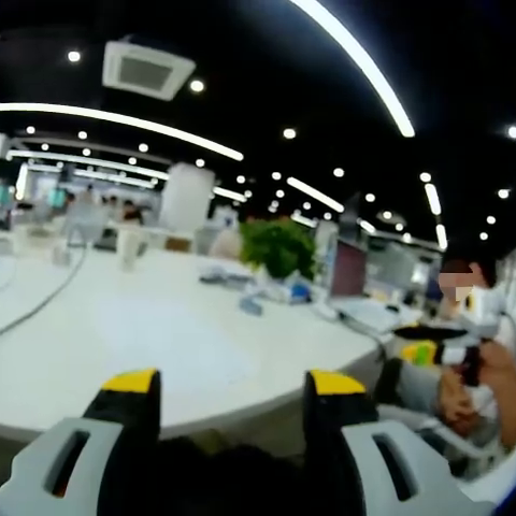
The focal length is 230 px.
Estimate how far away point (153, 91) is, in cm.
214.0
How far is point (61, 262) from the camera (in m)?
0.541
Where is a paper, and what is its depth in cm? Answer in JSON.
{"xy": [159, 333], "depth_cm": 36.7}
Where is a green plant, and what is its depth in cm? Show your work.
Position in the image: (281, 246)
Endpoints: (277, 220), (277, 278)
Size in pixels = 278 - 220 = 58 px
Actual size ≈ 21.2 cm
Distance from the camera = focal length · actual size / size in pixels = 230 · 21.2 / 58 = 84.1 cm
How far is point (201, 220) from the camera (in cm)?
539.1
